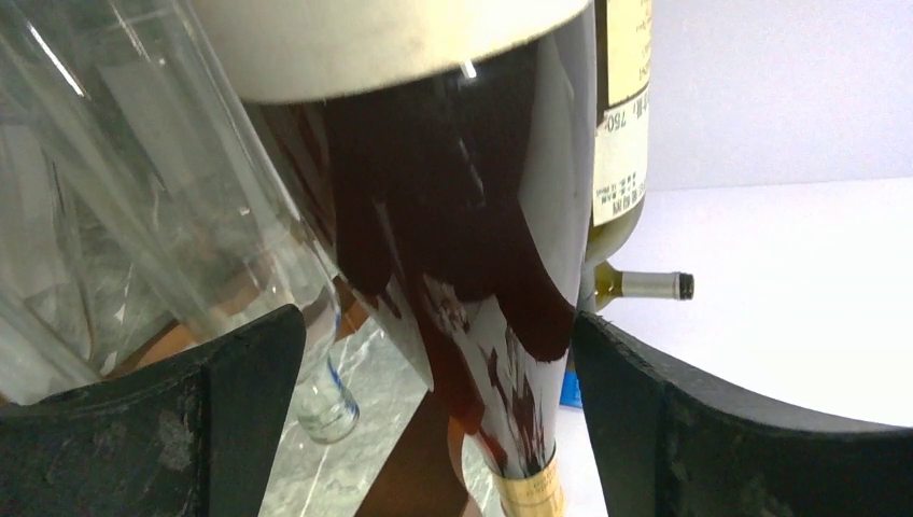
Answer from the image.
I need to know whether the pale label seen at (619,164) is less than 190 millimetres from the hand's fingertips. Write 1 for yes and 0 for no.
1
I need to know whether the bottle seen at (420,105) is less than 200 millimetres from the hand's fingertips. Write 1 for yes and 0 for no.
1
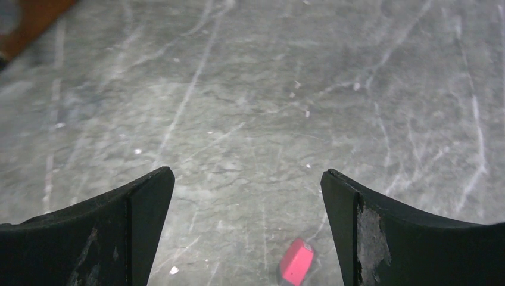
I need to know whether the small red block seen at (295,263) is less than 400 millimetres from the hand's fingertips. Write 1 for yes and 0 for no.
1
